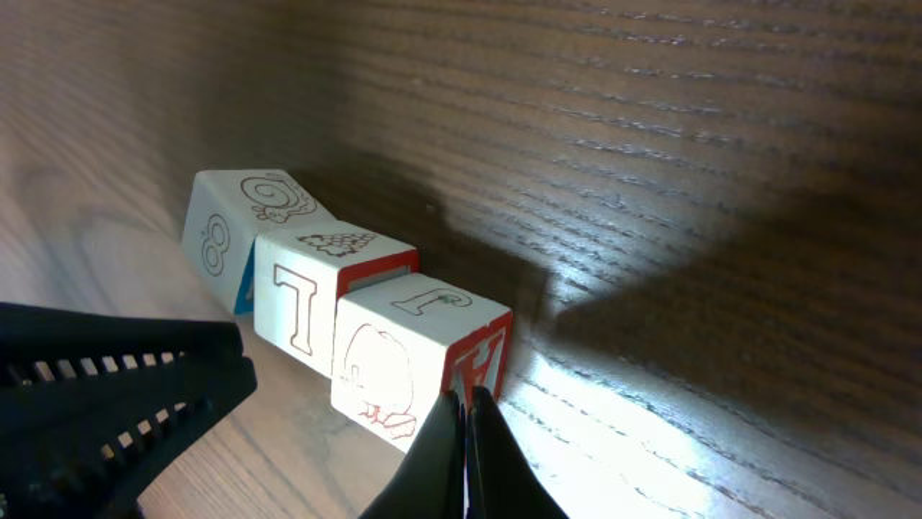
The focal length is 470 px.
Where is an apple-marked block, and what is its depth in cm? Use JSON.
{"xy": [321, 260], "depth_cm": 10.5}
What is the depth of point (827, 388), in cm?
8.2
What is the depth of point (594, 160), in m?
0.097
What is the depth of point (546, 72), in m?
0.100
